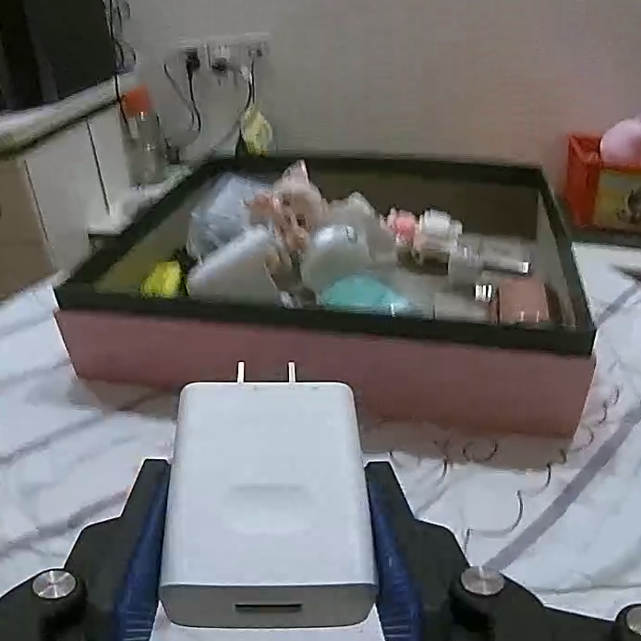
- Quick one: is the white charger @ (269, 495) under 5 cm wide? (Y/N)
- Y
